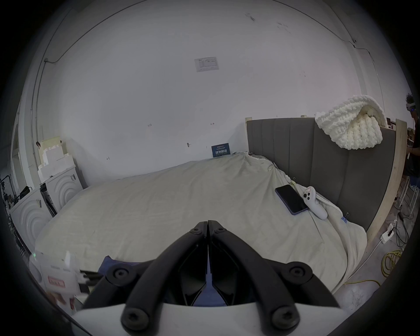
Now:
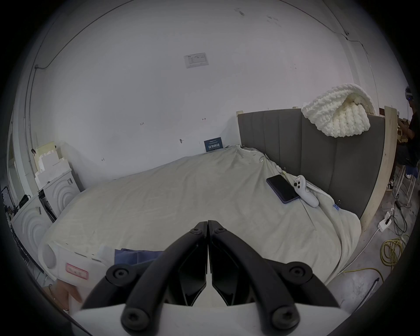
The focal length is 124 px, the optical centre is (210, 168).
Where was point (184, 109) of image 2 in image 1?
[193, 112]
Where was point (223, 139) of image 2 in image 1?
[231, 145]
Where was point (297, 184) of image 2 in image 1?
[307, 195]
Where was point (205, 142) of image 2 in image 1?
[213, 147]
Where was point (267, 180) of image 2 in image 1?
[276, 189]
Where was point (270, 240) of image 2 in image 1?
[278, 252]
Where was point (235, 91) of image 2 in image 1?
[245, 97]
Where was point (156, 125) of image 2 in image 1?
[164, 128]
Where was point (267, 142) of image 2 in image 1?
[277, 150]
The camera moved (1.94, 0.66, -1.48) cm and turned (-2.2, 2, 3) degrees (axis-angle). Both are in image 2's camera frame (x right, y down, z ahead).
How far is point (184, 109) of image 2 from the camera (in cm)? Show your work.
In image 1: (193, 112)
Lens distortion: too large to triangulate
Estimated depth ≈ 108.6 cm
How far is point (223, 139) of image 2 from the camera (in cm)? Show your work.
In image 1: (231, 145)
Lens distortion: small
With the camera's turn undone = (231, 145) rotated by (2.2, -2, -3) degrees = (225, 139)
Shift in x = 225 - 223 = 2 px, too small to triangulate
Estimated depth ≈ 124.4 cm
